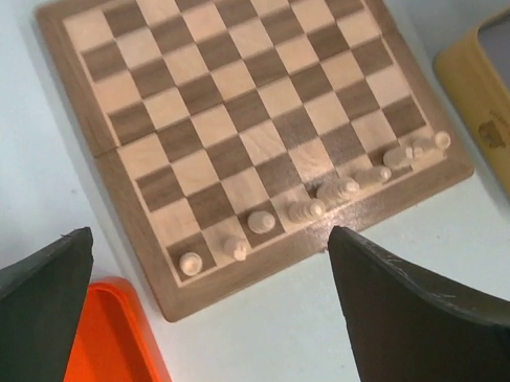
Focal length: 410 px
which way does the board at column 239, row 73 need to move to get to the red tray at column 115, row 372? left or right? left
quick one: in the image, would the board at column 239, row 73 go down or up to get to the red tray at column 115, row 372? down
